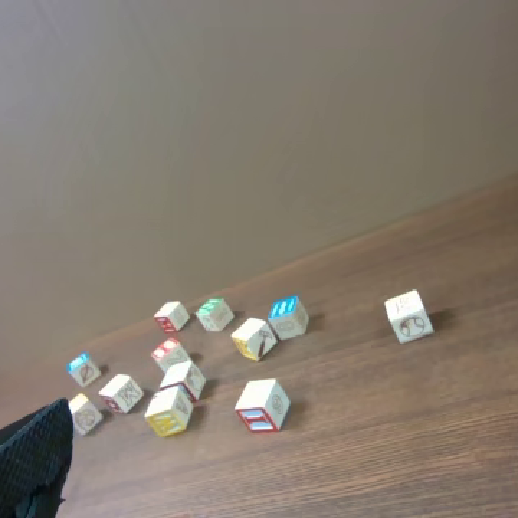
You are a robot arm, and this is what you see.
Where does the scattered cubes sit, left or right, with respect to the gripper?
Left.
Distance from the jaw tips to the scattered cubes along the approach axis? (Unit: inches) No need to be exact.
8 inches.
